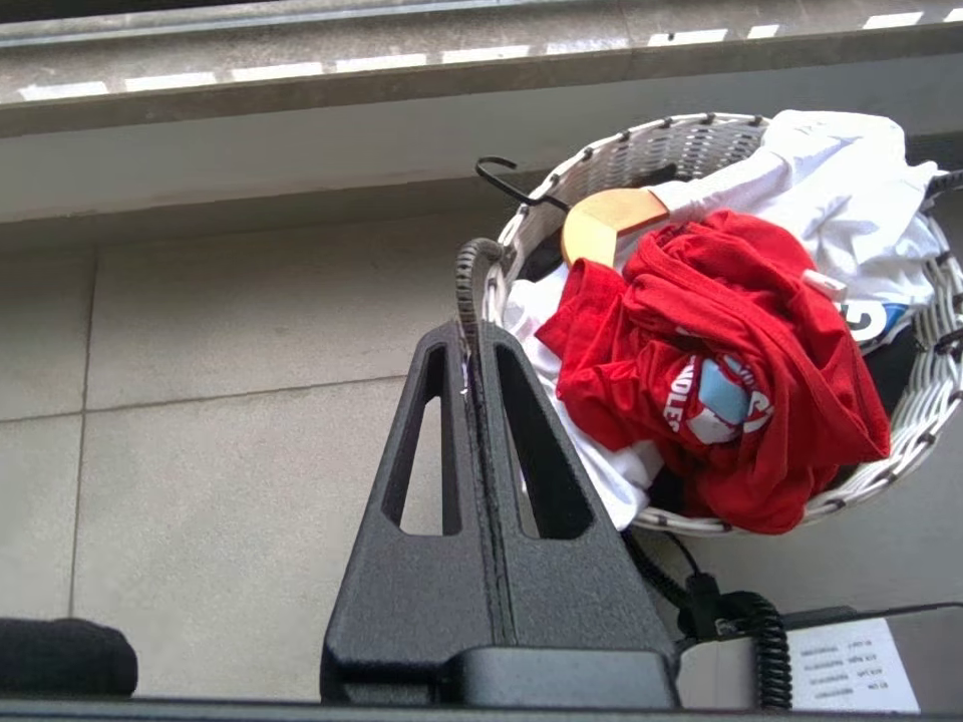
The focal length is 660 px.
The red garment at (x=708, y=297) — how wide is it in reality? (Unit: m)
0.168m

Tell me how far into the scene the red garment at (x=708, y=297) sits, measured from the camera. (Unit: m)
0.408m

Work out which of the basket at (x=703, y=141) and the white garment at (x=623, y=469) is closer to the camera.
The white garment

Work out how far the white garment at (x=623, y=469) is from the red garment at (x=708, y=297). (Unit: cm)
12.9cm

